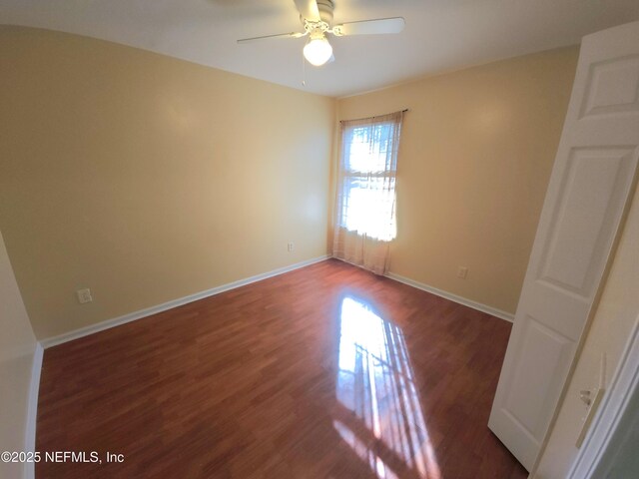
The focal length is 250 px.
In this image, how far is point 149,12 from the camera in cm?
159

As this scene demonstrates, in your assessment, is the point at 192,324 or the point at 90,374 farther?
the point at 192,324

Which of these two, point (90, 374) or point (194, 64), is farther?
point (194, 64)

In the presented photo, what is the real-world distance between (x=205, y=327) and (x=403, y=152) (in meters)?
2.93

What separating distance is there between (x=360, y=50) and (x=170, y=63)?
1.71 metres

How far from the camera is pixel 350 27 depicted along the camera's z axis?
152 centimetres

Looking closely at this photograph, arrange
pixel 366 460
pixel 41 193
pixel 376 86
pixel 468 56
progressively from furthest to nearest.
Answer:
pixel 376 86 > pixel 468 56 > pixel 41 193 > pixel 366 460

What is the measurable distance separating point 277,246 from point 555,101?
316cm

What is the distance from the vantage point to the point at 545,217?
1.09 m

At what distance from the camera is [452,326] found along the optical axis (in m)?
2.38

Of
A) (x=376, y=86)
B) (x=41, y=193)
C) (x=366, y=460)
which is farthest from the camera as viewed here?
(x=376, y=86)

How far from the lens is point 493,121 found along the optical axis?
2.36m

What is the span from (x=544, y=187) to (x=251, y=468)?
295cm

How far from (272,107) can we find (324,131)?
35.6 inches

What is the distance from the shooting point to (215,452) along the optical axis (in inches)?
50.8

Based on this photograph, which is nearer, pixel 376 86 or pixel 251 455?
pixel 251 455

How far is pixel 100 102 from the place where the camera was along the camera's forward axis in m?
1.99

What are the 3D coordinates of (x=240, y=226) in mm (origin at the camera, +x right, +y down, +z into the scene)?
(-972, -165, 3025)

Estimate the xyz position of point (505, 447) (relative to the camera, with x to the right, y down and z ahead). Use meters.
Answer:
(1.00, 1.12, 1.33)

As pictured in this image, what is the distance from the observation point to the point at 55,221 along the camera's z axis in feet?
6.37

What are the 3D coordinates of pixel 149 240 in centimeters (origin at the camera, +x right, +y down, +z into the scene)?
(-166, 1, 240)

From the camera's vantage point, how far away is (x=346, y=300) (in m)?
2.83

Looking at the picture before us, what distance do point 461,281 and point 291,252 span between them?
2222 mm
